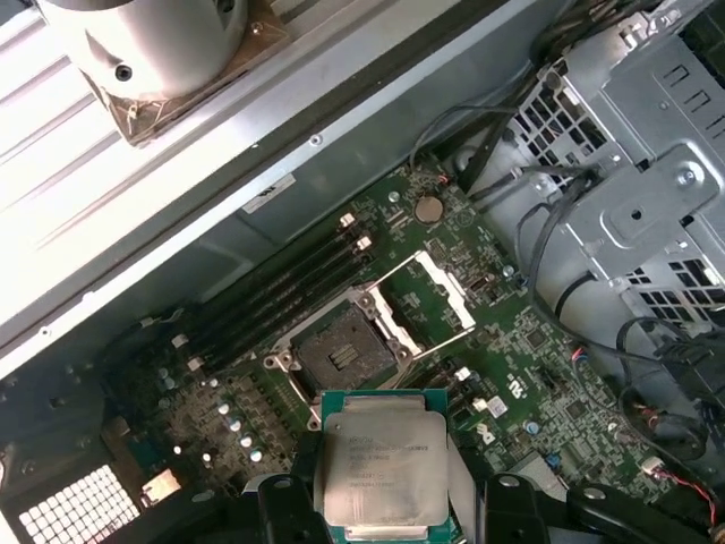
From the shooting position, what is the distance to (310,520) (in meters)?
0.10

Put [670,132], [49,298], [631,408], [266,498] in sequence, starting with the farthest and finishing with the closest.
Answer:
[631,408] > [670,132] > [49,298] > [266,498]

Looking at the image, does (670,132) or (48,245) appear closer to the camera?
(670,132)

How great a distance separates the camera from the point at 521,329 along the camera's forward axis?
1.079 feet

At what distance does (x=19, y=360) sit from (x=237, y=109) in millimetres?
255

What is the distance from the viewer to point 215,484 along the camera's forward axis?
323 mm

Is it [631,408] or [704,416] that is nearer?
[704,416]

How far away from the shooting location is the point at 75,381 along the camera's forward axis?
0.880ft

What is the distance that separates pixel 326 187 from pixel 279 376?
0.467 ft

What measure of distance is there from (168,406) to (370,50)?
32.1cm

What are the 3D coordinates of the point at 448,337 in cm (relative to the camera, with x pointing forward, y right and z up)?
(32.9, 6.5, -4.4)

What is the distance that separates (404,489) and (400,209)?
222mm

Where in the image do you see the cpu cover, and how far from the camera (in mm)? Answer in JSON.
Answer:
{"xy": [426, 296], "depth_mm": 332}

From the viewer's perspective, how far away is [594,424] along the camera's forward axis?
32.3 cm

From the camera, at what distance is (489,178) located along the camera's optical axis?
355 mm

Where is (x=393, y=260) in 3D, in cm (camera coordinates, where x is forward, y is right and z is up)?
(33.4, 2.5, 1.3)

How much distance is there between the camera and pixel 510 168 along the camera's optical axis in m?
0.35

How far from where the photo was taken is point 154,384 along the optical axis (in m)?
0.33
